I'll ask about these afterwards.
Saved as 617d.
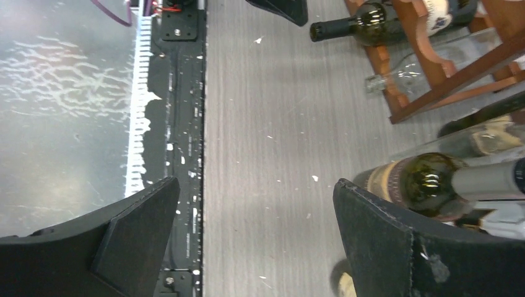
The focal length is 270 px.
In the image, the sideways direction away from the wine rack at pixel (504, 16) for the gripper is left.
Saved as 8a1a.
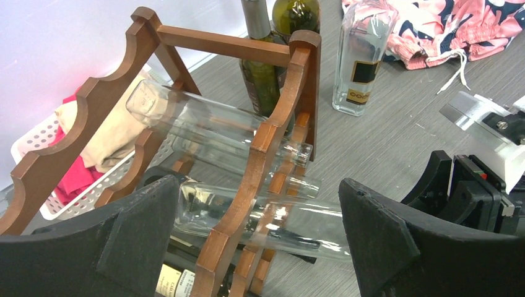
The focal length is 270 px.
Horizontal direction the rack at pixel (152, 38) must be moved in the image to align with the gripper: right.
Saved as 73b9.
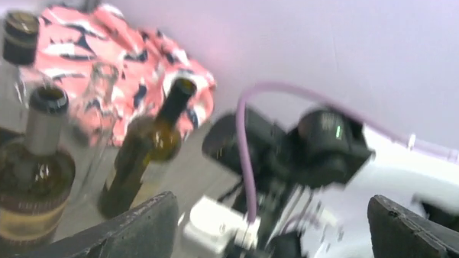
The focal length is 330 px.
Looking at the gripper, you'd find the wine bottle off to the left in this shot.
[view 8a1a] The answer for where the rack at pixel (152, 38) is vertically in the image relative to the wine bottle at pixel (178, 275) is up.
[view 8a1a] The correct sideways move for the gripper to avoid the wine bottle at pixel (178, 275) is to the right.
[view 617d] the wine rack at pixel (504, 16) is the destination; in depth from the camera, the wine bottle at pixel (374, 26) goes closer
